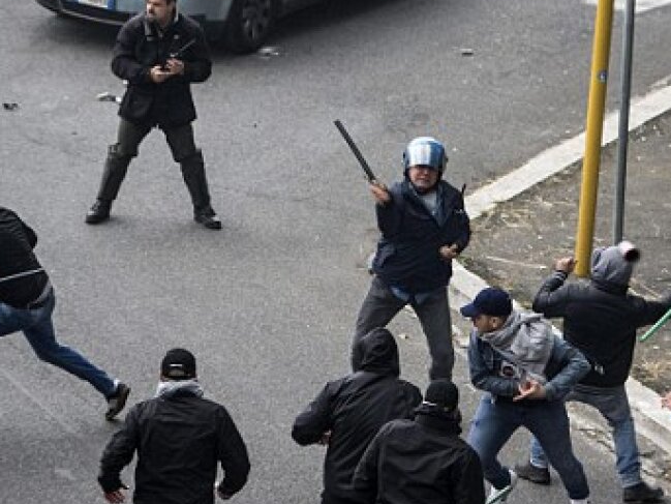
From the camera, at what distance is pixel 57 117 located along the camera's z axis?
99.5 feet

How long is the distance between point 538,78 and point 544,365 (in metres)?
15.2

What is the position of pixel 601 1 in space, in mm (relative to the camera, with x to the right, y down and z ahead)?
(1708, -1608, 24322)

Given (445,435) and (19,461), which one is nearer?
(445,435)

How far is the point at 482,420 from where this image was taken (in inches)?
751

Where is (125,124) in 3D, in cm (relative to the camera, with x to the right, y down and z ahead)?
(-147, -89, 2637)

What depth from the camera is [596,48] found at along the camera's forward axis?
24.3 metres

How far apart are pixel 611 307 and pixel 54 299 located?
3.49m

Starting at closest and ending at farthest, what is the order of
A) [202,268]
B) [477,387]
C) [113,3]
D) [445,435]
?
[445,435], [477,387], [202,268], [113,3]

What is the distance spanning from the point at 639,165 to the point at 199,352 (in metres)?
7.59

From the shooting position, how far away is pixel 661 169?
2951cm

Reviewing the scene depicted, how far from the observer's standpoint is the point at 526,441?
21559 mm

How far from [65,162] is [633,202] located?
4294 millimetres

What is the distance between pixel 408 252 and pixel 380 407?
4387mm

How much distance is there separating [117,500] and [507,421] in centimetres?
324

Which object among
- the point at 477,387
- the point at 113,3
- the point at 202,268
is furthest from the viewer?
the point at 113,3

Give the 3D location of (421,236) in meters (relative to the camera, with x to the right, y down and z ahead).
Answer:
(0.47, -0.09, 20.72)

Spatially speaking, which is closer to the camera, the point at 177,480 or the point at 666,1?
the point at 177,480

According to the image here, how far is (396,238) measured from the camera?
20781 millimetres

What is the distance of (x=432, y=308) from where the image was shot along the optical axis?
21.3 metres

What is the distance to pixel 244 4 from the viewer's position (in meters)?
33.4

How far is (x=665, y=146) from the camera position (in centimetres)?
3046

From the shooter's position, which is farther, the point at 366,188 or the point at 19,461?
the point at 366,188
